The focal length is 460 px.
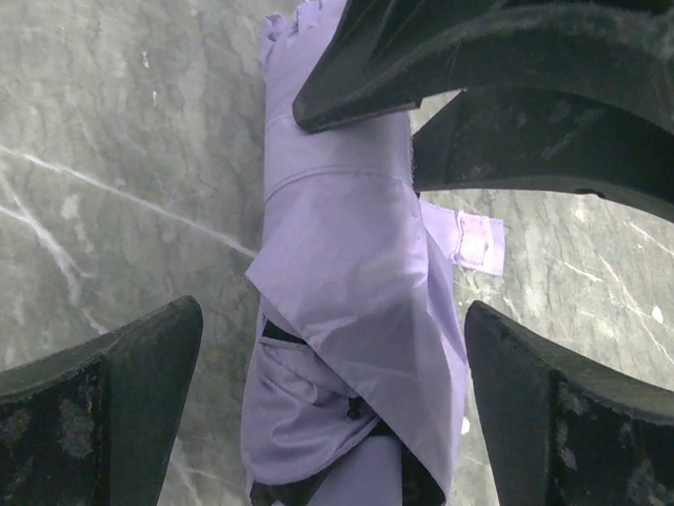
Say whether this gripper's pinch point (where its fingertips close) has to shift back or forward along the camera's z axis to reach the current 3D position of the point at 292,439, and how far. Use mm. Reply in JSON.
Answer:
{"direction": "back", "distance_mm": 21}

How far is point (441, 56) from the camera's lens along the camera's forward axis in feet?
0.325

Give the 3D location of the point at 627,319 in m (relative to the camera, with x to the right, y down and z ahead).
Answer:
(0.170, 0.039, 0.259)

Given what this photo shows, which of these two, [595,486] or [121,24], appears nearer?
[595,486]

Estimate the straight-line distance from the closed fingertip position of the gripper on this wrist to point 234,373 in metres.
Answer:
0.050

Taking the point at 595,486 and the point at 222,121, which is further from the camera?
the point at 222,121

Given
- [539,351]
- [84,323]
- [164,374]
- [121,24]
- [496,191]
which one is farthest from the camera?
[496,191]

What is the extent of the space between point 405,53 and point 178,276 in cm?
11.1

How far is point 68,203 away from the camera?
16.1 cm

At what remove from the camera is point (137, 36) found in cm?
18.3

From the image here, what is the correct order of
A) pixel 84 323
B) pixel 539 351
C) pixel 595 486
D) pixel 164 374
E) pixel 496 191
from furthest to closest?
pixel 496 191 → pixel 84 323 → pixel 164 374 → pixel 539 351 → pixel 595 486

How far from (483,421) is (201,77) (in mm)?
167

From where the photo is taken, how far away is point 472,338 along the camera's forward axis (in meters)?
0.139

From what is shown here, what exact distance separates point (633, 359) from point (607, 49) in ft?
0.812

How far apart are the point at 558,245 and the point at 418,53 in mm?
185

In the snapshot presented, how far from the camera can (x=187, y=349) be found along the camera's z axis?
0.138 meters

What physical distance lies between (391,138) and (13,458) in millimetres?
125

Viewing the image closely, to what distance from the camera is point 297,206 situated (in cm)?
14.3

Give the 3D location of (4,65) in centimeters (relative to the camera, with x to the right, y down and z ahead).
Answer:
(-11.7, -6.6, 16.2)

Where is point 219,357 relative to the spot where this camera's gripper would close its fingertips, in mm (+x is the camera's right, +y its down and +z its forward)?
(-42, 20, 20)

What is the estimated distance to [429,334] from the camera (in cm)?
13.9

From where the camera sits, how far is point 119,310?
0.524 feet

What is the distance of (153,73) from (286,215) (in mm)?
91

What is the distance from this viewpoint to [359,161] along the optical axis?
0.146 meters

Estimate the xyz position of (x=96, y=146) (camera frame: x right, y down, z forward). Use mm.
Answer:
(-88, -39, 168)

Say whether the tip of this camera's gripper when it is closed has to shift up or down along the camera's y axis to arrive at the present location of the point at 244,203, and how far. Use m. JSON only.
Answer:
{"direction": "up", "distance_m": 0.038}

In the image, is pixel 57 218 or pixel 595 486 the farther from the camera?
pixel 57 218
